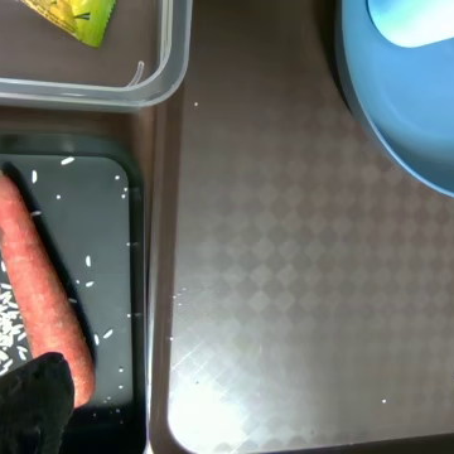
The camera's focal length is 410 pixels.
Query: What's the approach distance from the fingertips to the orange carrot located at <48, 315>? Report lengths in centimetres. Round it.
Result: 10 centimetres from the fingertips.
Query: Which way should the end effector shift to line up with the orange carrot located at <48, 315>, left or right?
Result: Looks like left.
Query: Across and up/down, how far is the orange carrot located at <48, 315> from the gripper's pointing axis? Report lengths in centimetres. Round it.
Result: It's 11 centimetres to the left and 7 centimetres down.
